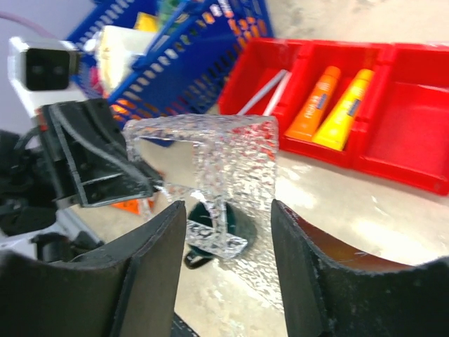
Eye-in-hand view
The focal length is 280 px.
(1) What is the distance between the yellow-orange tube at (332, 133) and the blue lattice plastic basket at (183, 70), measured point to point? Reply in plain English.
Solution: About 10.7 inches apart.
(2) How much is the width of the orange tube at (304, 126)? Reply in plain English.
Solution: It measures about 1.3 inches.
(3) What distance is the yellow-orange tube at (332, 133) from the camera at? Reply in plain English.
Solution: I'd estimate 16.3 inches.
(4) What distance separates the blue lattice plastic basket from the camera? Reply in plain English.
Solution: The camera is 18.9 inches from the blue lattice plastic basket.
